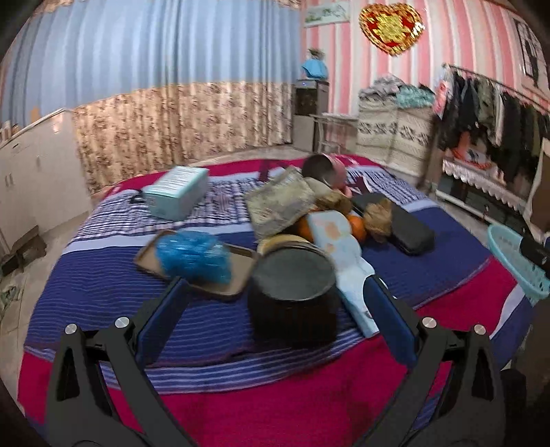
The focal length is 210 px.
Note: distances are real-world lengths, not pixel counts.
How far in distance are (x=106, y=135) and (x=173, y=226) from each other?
2085 millimetres

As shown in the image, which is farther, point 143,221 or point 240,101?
point 240,101

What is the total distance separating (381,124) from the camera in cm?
173.7

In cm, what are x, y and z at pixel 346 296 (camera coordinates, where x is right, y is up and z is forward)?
(6.6, -7.2, 17.9)

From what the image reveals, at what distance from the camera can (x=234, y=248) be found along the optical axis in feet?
0.820

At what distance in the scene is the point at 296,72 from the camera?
8.312 feet

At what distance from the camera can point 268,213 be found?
28.3 cm

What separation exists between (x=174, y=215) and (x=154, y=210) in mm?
41

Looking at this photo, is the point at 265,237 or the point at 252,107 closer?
the point at 265,237

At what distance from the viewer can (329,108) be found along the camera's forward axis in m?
2.577

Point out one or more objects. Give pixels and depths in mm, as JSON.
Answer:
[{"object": "teal box", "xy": [177, 191], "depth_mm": 291}, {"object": "old newspaper", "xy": [280, 203], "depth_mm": 284}, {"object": "crumpled blue plastic bag", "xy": [191, 256], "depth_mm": 184}, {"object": "brown tray", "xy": [227, 289], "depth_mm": 202}, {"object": "black cylindrical can", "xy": [292, 299], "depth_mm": 117}, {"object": "striped bed", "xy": [103, 292], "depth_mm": 173}]

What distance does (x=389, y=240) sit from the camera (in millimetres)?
269

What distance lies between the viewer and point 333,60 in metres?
2.193

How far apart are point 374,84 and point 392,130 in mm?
522

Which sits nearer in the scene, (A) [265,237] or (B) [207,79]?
(A) [265,237]

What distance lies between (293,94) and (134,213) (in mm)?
2955

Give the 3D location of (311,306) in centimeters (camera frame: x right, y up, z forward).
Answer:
(2.2, -5.3, 11.8)

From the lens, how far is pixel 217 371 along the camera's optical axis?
12.8 centimetres
